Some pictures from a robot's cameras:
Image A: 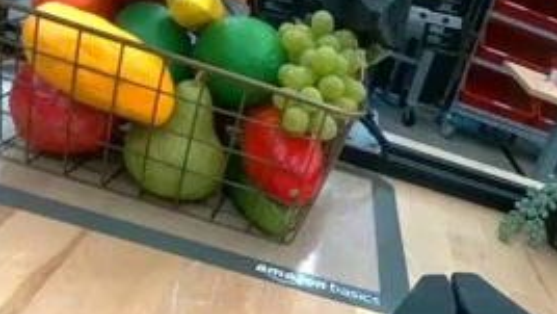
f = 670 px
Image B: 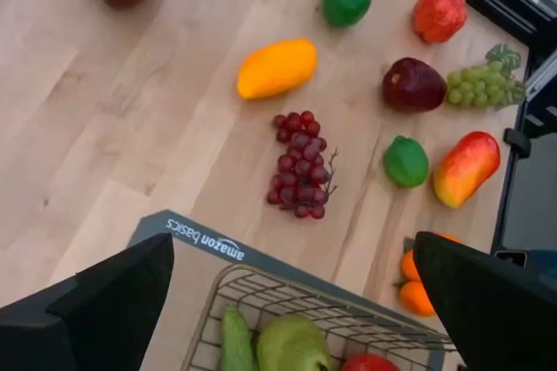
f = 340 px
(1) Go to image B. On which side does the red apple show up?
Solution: right
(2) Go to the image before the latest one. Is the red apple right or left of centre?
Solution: left
